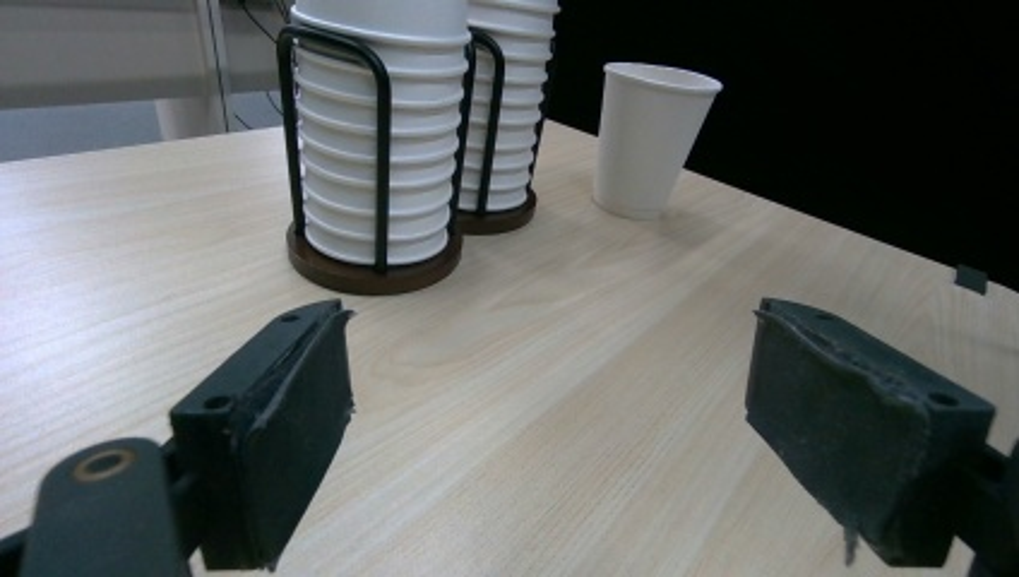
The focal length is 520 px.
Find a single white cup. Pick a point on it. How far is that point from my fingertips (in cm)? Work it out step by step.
Where the fingertips would meet: pixel (553, 323), depth ≈ 11.4 cm
Single white cup: pixel (650, 135), depth ≈ 38.5 cm
Forward = object depth - fingertip depth = 38.5 - 11.4 = 27.1 cm
Right of the fingertips ≈ 9.4 cm
Down from the fingertips ≈ -12.0 cm
Distance = √(forward² + right² + down²) = √(27.1² + 9.4² + (-12.0)²) = 31.1 cm
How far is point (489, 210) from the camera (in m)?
0.368
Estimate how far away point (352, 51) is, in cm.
22.8
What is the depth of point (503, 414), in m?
0.232
